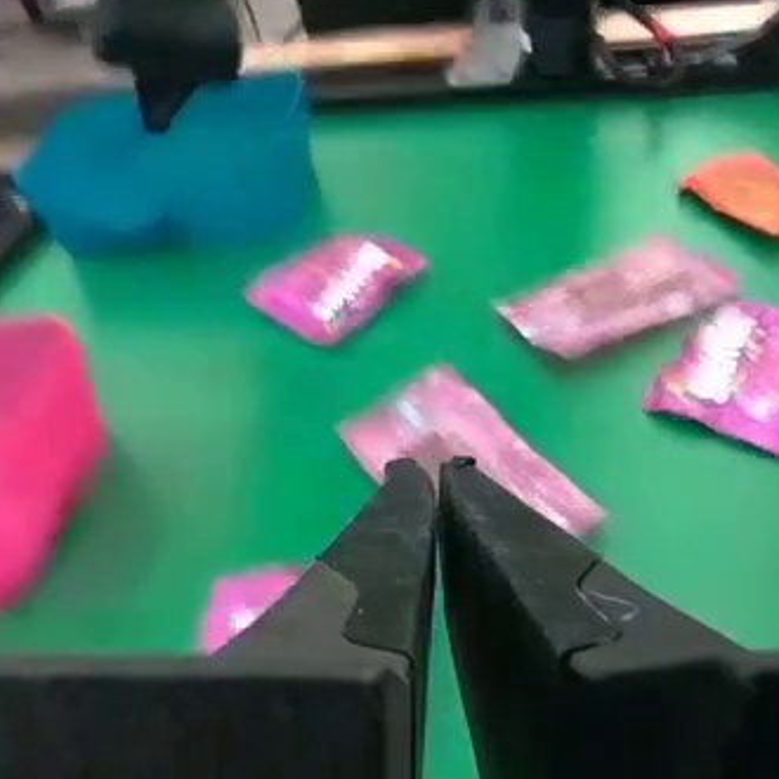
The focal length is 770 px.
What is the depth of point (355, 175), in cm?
54.8
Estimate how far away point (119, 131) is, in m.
0.584
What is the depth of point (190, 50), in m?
0.314
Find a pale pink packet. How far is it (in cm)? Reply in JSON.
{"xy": [329, 286], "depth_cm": 43.6}
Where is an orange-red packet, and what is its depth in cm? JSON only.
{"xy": [749, 190], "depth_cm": 42.9}
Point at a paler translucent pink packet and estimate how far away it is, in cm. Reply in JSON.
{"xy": [754, 378], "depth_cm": 32.6}
